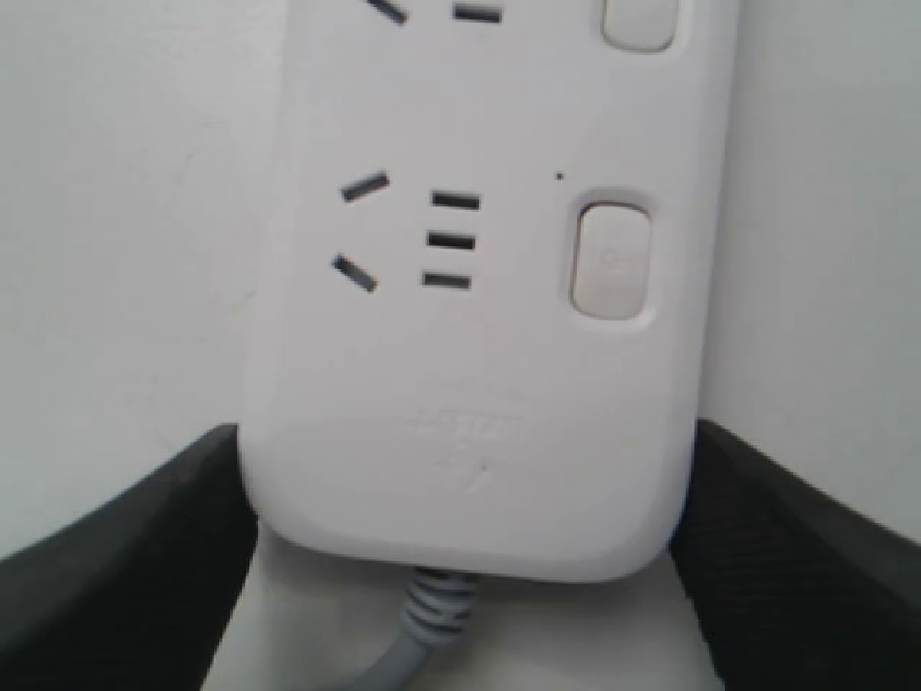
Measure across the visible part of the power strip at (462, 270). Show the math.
Real span ≈ 6.7 cm
Endpoints: (269, 250), (707, 297)
Apparent span = √((707 − 269)² + (297 − 250)²) = 441 px
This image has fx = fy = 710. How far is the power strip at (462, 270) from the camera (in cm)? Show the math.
Distance from the camera = focal length × real span ÷ apparent span = 710 × 6.7 ÷ 441 = 10.8 cm
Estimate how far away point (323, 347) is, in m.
0.10
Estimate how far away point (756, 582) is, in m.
0.07
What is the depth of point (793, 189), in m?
0.14
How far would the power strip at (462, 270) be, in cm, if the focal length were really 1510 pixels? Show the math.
Distance from the camera = focal length × real span ÷ apparent span = 1510 × 6.7 ÷ 441 = 22.9 cm
